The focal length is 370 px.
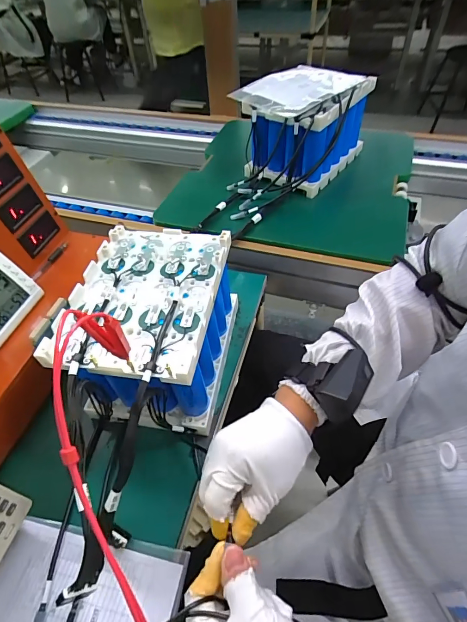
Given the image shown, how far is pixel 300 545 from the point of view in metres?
0.485

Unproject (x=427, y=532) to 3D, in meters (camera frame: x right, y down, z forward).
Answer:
(0.166, 0.189, 0.312)

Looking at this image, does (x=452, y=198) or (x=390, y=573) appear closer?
(x=390, y=573)

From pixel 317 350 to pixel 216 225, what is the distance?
0.422m

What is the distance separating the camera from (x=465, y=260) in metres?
0.334

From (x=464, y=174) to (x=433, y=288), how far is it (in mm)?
762

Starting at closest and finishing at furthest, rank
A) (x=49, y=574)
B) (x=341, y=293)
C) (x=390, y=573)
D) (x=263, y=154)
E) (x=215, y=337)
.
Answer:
1. (x=390, y=573)
2. (x=49, y=574)
3. (x=215, y=337)
4. (x=341, y=293)
5. (x=263, y=154)

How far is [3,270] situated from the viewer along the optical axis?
506 millimetres

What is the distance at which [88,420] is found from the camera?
51.3 centimetres

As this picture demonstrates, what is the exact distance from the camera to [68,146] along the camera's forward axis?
121.5cm

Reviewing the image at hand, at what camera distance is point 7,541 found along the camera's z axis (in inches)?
14.87

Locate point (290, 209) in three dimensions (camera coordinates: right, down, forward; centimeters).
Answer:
(11.9, -21.2, 76.0)

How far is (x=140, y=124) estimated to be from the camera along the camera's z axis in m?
1.132

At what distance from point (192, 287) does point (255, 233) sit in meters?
0.288

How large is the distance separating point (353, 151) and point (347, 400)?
2.471 ft

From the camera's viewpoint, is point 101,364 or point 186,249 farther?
point 186,249

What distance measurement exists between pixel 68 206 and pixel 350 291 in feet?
2.129

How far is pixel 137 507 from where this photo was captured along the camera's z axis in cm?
49.3

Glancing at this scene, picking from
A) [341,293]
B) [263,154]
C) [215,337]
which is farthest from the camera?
[263,154]

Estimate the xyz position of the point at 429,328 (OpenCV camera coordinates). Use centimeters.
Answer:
(20.4, 1.8, 38.0)

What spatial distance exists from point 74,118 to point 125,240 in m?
0.918

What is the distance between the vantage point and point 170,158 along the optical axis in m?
1.148

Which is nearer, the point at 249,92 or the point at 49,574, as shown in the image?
the point at 49,574
